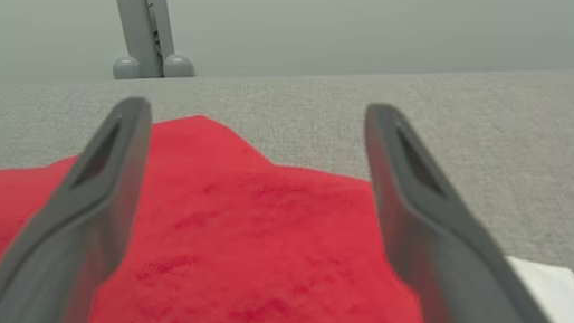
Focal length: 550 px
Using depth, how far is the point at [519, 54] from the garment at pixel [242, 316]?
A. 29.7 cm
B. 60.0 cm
B.

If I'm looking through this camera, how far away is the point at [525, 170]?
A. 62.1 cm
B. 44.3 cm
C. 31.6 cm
C.

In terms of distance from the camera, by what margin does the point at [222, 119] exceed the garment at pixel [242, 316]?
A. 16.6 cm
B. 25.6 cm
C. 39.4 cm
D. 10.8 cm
A.

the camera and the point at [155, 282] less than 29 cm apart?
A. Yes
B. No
A.

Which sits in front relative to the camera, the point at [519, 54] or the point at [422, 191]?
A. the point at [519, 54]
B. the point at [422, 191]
B.

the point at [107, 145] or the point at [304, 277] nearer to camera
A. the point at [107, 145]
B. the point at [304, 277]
A.

